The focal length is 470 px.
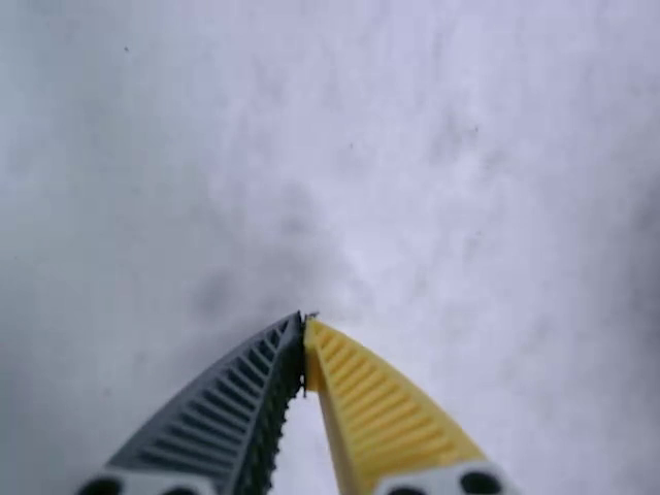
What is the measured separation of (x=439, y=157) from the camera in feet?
0.411

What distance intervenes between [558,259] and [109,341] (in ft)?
0.424

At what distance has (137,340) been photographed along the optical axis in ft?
0.455

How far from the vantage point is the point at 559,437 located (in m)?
0.132

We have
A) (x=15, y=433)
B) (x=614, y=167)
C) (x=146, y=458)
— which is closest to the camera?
(x=146, y=458)

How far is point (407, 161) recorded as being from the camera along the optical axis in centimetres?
12.6

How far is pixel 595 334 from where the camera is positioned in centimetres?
12.8

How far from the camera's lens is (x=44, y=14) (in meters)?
0.130

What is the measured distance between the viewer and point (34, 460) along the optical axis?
0.482ft

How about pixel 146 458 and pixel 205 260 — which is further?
pixel 205 260

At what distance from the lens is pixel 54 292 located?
139mm

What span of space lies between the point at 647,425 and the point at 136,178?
0.520ft

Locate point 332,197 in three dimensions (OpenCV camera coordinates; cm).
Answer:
(0.4, -1.2, 12.9)

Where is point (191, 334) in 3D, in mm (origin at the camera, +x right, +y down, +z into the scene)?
(-37, 27, 137)

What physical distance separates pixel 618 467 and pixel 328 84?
134 millimetres

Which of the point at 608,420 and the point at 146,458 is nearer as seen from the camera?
the point at 146,458

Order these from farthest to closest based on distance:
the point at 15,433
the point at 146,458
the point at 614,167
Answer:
the point at 15,433 → the point at 614,167 → the point at 146,458

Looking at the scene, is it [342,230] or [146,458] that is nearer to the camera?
[146,458]

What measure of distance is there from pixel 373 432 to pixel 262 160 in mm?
76

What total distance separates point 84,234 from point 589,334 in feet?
0.473

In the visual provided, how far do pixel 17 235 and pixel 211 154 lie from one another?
0.207 feet

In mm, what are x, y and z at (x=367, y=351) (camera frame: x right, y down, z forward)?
(12, 26, 111)

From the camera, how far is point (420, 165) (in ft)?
0.414
